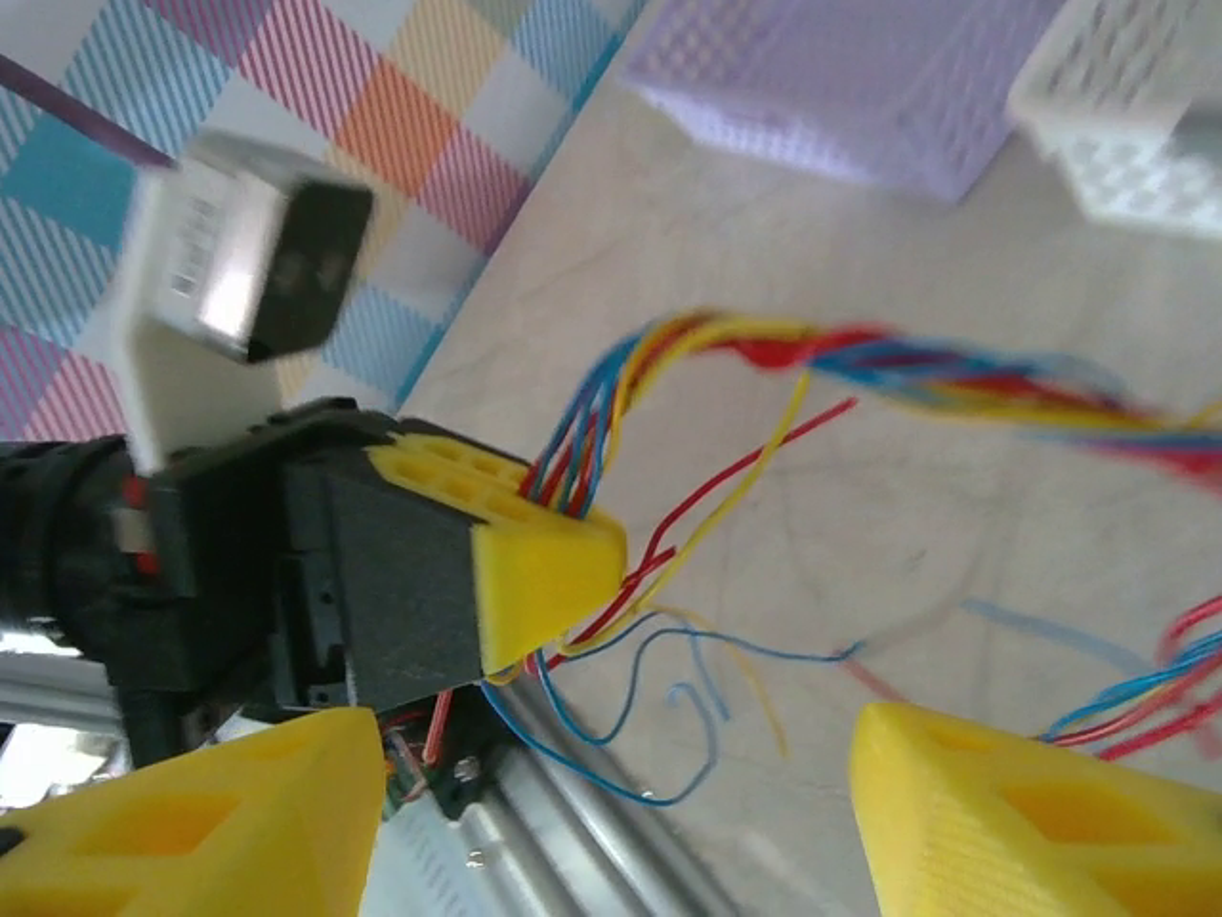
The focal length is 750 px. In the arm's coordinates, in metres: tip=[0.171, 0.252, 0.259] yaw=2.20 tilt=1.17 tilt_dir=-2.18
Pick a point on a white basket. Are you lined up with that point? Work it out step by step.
White basket: at (1131, 170)
Going straight down, the gripper lands at: (1061, 882)
Gap right in the image: about 0.108 m
Gap up in the image: about 0.225 m
Image right, in the arm's axes = (cos(yaw), sin(yaw)) = (cos(2.20), sin(2.20)) = (-0.589, 0.808)
Image up, in the arm's axes = (-sin(yaw), cos(yaw)) = (-0.808, -0.589)
Move = gap right * image right + gap up * image up = 0.108 * (-0.589, 0.808) + 0.225 * (-0.808, -0.589) = (-0.245, -0.045) m
Goal = tip + move = (0.171, 0.252) + (-0.245, -0.045) = (-0.074, 0.207) m
Distance to move = sqrt((-0.245)^2 + (-0.045)^2) = 0.249 m
Lined up (within 0.02 m)? 0.249 >= 0.02, so no
